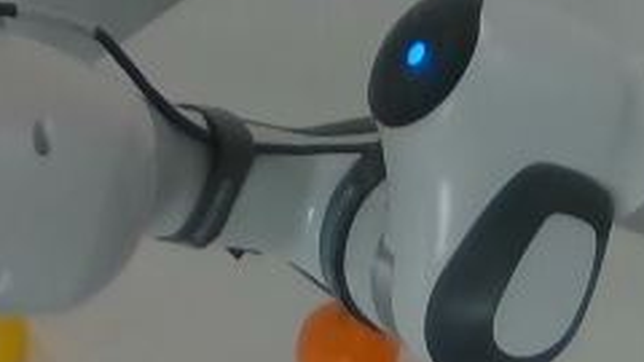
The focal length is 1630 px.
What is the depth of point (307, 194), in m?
0.796
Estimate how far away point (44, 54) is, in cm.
60.2
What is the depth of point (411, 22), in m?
0.726
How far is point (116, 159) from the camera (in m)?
0.603
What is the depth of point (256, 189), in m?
0.774
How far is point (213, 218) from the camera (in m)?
0.763
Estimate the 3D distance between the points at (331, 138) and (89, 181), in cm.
23.0
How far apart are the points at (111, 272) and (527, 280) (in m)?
0.187
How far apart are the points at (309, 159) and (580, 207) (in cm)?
14.7
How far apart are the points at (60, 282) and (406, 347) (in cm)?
19.3
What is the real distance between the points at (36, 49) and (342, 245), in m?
0.211
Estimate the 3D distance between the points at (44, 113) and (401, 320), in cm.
21.1
